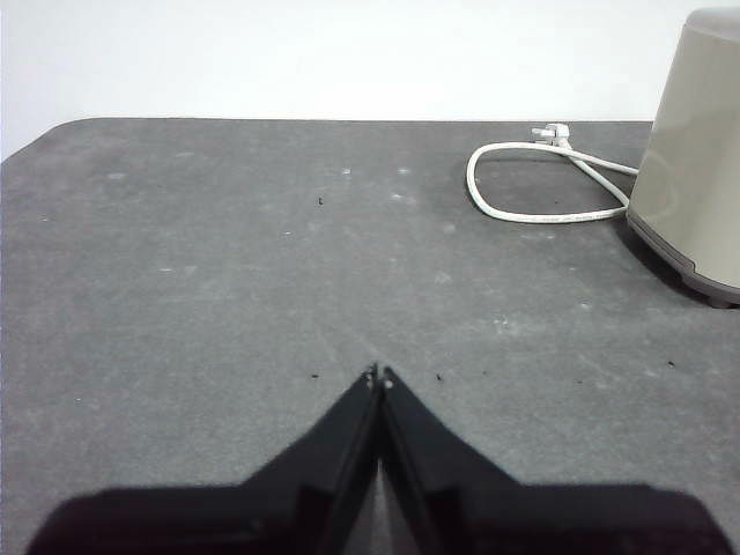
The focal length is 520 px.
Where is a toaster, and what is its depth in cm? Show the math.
Position in the image: (700, 152)
Endpoints: (683, 29), (683, 280)
Apparent span = 280 − 29 = 251 px
Physical span ≈ 18.1 cm
Depth = focal length × physical span ÷ apparent span = 520 × 18.1 ÷ 251 = 37.5 cm
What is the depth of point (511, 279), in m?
0.40
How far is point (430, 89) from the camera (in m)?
0.74
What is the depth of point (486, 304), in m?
0.37
